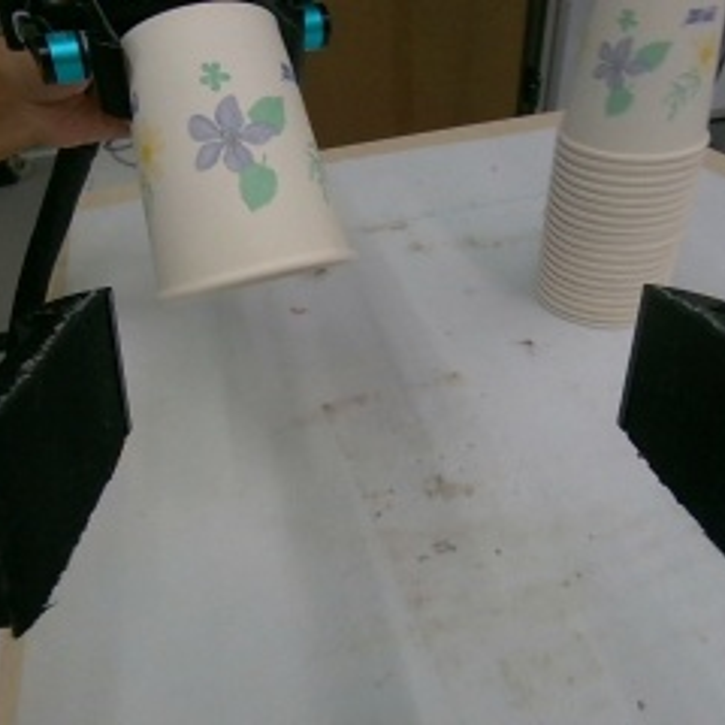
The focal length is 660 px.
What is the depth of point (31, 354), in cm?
7.8
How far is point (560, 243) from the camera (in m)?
0.36
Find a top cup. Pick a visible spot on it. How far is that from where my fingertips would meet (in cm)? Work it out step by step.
Where the fingertips would meet: pixel (374, 400), depth ≈ 11.2 cm
Top cup: pixel (635, 113), depth ≈ 29.5 cm
Forward = object depth - fingertip depth = 29.5 - 11.2 = 18.3 cm
Right of the fingertips ≈ 13.3 cm
Down from the fingertips ≈ -11.9 cm
Distance = √(forward² + right² + down²) = √(18.3² + 13.3² + (-11.9)²) = 25.6 cm
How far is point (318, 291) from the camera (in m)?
0.42
